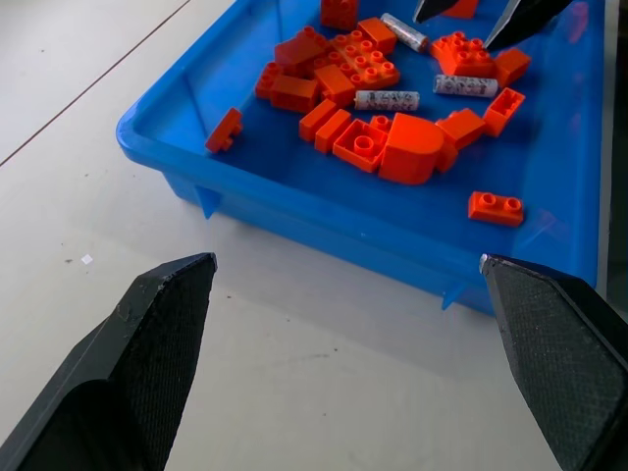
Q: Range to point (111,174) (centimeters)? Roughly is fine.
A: Maybe 25 cm.
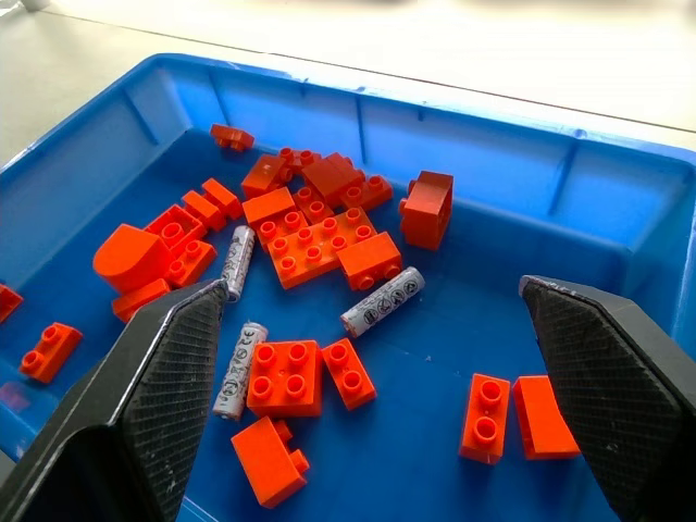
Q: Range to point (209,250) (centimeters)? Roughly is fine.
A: Maybe 26 cm.
